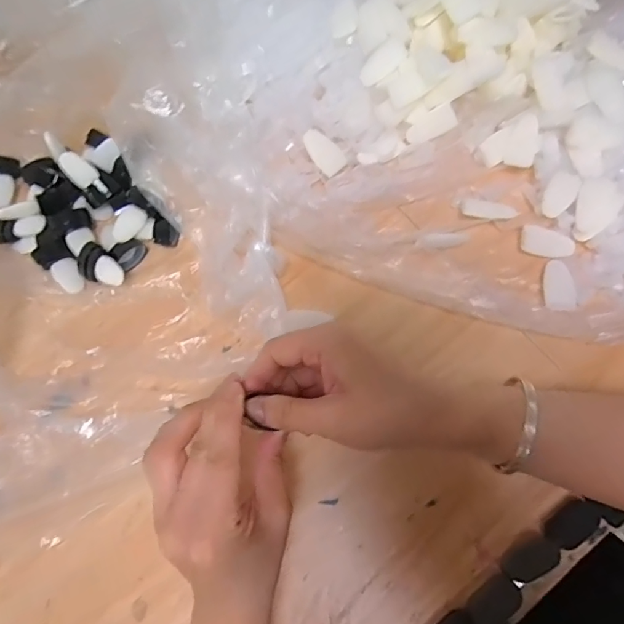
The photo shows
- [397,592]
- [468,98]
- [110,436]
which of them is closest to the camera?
[397,592]

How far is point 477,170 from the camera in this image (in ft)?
1.335

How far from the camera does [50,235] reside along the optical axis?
1.361ft

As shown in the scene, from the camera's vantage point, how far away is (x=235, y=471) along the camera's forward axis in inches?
9.34

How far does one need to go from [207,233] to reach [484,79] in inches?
10.32

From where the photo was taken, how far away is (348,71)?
16.39 inches

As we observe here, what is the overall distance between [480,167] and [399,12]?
0.515ft

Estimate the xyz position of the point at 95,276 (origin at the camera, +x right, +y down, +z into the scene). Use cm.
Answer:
(-18.7, -3.2, 40.0)

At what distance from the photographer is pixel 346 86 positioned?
0.417 m

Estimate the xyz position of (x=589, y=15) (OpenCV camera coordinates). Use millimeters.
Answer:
(265, -283, 420)

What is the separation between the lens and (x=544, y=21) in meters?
0.371

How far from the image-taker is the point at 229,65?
417 millimetres

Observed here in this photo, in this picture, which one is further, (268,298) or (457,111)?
(457,111)

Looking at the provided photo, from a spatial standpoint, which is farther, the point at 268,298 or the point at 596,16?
the point at 596,16

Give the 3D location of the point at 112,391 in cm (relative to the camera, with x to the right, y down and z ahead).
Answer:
(-16.2, 6.4, 37.6)

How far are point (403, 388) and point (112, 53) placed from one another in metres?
0.368

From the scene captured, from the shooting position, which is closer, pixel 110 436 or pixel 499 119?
pixel 110 436

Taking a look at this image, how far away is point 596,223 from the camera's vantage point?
0.374 metres

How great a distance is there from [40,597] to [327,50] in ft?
1.667

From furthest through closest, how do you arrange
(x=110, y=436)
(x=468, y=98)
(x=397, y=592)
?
(x=468, y=98) → (x=110, y=436) → (x=397, y=592)

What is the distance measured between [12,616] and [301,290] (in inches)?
12.67

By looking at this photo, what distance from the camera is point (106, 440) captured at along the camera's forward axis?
1.146 ft

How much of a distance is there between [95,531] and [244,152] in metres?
0.318
